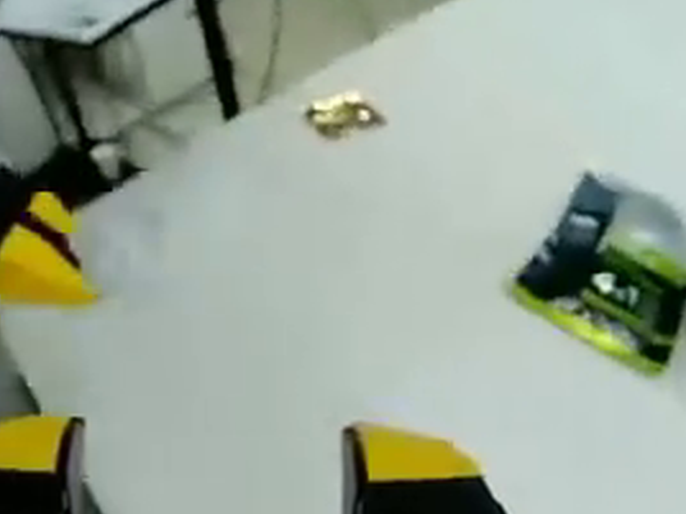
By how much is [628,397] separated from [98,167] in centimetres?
151.9

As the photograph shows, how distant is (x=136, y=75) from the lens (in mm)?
1820

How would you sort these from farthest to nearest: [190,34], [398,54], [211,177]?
[190,34], [398,54], [211,177]

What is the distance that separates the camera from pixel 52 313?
34.0cm

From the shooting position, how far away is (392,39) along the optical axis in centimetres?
61.1

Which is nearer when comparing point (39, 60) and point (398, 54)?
point (398, 54)

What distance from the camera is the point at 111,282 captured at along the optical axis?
1.181ft

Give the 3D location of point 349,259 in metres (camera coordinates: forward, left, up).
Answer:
(0.368, -0.004, -0.002)

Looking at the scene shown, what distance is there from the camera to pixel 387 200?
40.7 cm

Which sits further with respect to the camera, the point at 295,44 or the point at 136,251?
the point at 295,44

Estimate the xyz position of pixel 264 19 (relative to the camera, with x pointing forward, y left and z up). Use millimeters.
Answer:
(2499, 354, 1180)

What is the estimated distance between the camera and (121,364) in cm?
31.2

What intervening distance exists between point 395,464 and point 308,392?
0.203 metres

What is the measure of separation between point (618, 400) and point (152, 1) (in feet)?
1.648

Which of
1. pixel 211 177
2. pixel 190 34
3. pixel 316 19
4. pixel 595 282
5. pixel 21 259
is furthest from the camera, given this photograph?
pixel 316 19

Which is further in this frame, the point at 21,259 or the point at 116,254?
the point at 116,254

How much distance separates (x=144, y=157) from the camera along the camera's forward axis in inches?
66.45

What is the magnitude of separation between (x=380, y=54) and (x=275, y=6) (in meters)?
2.324

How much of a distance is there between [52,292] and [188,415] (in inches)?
4.89

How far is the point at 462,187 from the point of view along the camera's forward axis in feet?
1.352

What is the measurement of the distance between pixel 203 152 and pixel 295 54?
1864 millimetres

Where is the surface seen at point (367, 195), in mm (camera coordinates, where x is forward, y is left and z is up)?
(412, -19, 46)

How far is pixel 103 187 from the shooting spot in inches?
58.12
